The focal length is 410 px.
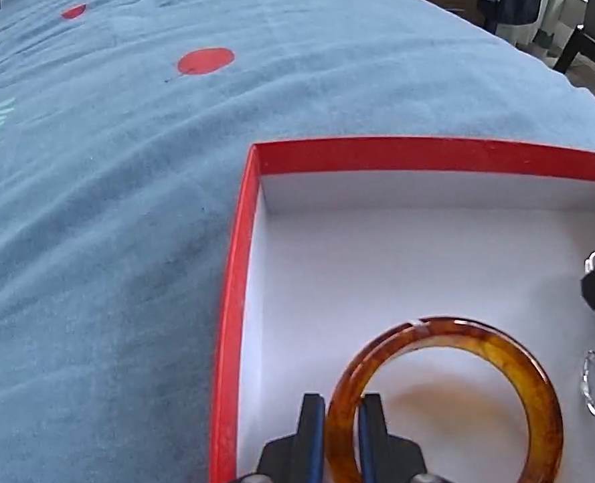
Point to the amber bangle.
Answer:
[523, 376]

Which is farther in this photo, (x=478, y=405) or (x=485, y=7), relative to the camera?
(x=485, y=7)

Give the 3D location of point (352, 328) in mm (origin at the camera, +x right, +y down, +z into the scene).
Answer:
(19, 30, 138)

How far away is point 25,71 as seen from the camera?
33.6 cm

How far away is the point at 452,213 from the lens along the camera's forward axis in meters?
0.166

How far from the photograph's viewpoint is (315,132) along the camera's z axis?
208mm

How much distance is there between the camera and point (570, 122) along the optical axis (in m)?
0.228

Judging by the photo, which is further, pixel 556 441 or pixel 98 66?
pixel 98 66

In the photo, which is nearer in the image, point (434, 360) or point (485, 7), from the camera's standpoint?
point (434, 360)

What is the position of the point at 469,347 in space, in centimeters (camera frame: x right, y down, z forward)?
(5.4, 3.3, 11.8)

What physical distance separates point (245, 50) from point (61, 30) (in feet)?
1.055

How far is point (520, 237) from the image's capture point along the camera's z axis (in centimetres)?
15.7

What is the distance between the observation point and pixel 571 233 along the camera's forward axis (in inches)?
6.17

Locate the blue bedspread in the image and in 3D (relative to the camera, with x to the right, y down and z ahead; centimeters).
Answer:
(81, 182), at (-11.4, -3.4, 19.5)

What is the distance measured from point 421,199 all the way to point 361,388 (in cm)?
8.6

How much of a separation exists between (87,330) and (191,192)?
7.7 centimetres

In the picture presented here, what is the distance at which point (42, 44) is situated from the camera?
0.391 meters

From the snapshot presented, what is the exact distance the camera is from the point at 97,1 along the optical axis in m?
0.496

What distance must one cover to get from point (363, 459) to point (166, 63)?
303mm
